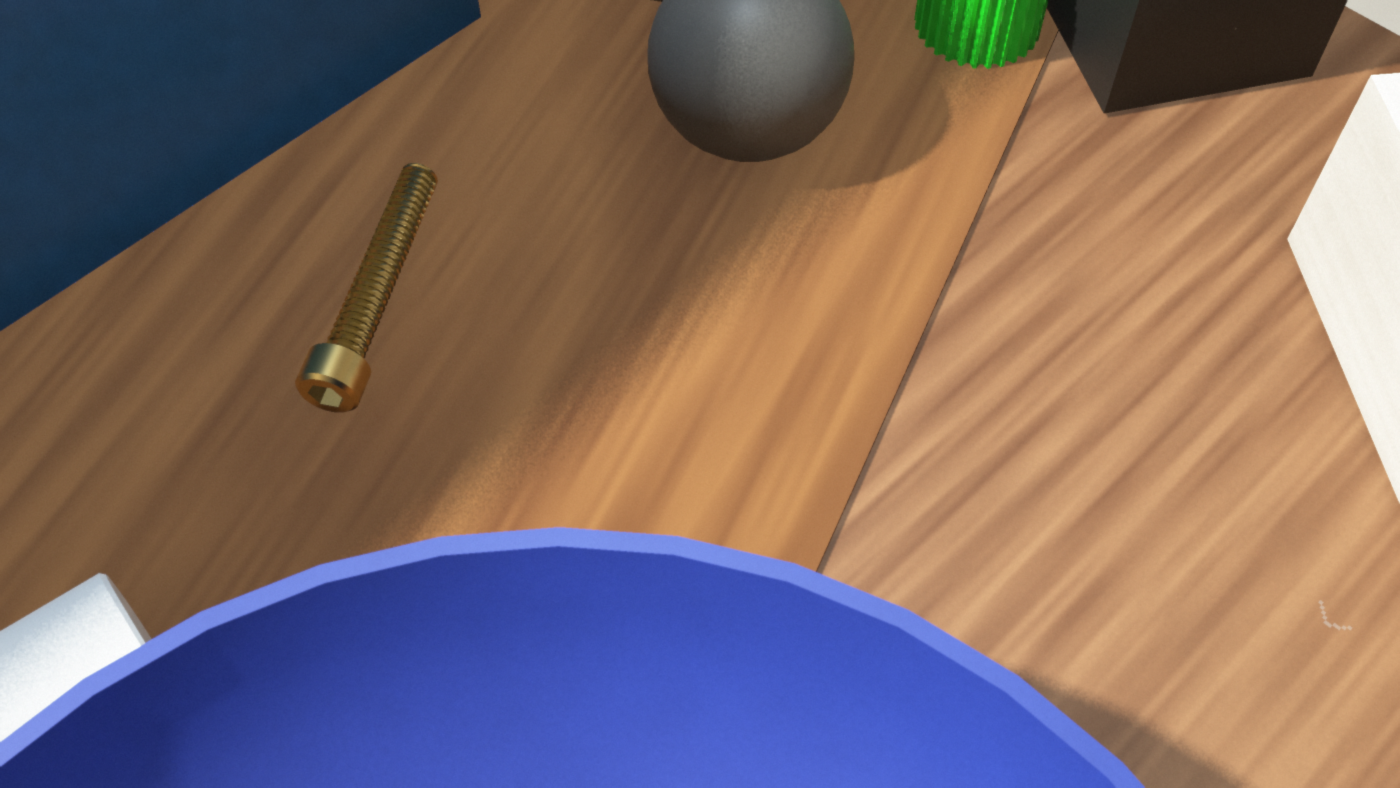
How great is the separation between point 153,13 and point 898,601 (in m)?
0.17

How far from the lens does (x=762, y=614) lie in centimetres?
20.7

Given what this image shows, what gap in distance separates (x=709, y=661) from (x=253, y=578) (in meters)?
0.09

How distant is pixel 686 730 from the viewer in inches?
8.58

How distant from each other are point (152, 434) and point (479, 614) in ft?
0.33

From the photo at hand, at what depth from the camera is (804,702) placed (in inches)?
8.33

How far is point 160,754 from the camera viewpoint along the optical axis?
203mm

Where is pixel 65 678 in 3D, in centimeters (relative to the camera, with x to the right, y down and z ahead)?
(-9.7, 4.3, 22.2)

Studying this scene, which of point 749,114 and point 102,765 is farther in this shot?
point 749,114

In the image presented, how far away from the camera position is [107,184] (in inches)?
11.37

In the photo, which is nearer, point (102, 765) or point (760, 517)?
point (102, 765)

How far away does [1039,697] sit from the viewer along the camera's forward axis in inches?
7.59

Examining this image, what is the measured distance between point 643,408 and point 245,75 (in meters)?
0.11

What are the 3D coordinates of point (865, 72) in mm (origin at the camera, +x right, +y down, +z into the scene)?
(37, -73, 331)

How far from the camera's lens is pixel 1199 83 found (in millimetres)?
322

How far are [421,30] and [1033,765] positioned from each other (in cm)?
21.6

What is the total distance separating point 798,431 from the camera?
0.909 feet

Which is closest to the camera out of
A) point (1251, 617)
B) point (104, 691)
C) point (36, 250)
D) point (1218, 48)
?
point (104, 691)

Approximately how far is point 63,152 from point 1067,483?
199 mm

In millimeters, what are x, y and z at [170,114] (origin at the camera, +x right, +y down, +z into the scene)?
(-105, -55, 290)

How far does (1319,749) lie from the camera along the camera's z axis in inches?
9.59

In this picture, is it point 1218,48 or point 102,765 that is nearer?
point 102,765

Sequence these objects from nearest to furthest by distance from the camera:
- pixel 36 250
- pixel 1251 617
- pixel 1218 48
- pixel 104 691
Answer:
1. pixel 104 691
2. pixel 1251 617
3. pixel 36 250
4. pixel 1218 48
